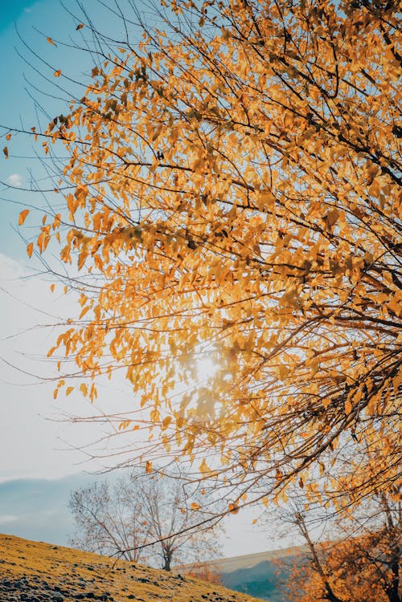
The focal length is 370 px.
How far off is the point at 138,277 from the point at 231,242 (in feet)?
4.97

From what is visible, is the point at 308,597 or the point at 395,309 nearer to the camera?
the point at 395,309

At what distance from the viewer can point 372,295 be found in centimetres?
295

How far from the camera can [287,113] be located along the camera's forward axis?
3385mm

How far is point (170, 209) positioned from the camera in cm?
374

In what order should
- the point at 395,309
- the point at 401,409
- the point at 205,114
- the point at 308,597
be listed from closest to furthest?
1. the point at 395,309
2. the point at 205,114
3. the point at 401,409
4. the point at 308,597

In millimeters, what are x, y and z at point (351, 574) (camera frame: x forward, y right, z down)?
(14797, 5953, 10811)

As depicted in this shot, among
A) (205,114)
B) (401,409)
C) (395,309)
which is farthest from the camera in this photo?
(401,409)

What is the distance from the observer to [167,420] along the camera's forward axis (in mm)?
2799

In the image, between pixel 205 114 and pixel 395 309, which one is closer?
pixel 395 309

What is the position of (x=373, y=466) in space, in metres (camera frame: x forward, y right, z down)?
(5.13, 2.36, 2.27)

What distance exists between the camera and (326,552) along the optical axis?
17812 millimetres

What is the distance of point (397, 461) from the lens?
164 inches

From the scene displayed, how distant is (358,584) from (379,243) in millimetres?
21441

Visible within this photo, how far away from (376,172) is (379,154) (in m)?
0.81

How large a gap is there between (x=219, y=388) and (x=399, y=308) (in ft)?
4.81

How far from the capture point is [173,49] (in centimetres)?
461

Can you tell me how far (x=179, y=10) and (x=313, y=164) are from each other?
2613 millimetres

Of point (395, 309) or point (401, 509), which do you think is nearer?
point (395, 309)

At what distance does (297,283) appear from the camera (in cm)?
240

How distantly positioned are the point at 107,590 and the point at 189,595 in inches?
189

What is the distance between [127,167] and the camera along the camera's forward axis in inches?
135

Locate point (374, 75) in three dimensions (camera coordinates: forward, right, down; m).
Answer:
(4.35, 2.01, -2.63)
